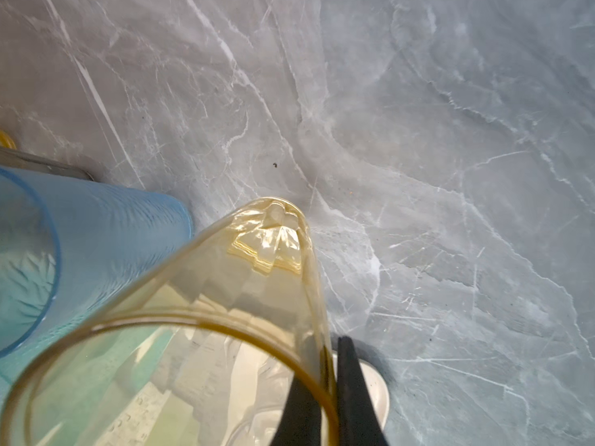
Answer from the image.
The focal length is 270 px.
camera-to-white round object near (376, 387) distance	10.0 inches
